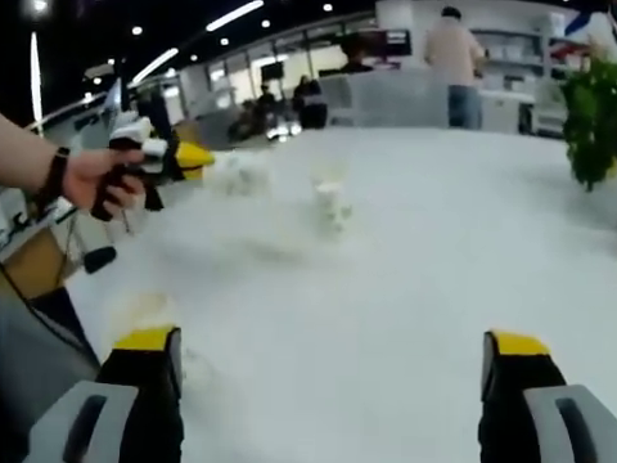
Is the point at x=531, y=52 nearer the camera than the point at x=233, y=386, or is it the reverse? the point at x=233, y=386
As seen in the photo, which lies farther from the camera: the point at x=505, y=53 or the point at x=121, y=345? the point at x=505, y=53
Which is more close to camera, the point at x=324, y=27 or the point at x=504, y=256? the point at x=504, y=256
Looking at this photo, what's the depth of the point at x=268, y=43? Round it. Don't use digits. four hundred seventy-six centimetres
Give me the direct distance from the point at x=268, y=43 to the point at x=531, y=52. Round it. Don't use digits. five hundred nineteen centimetres
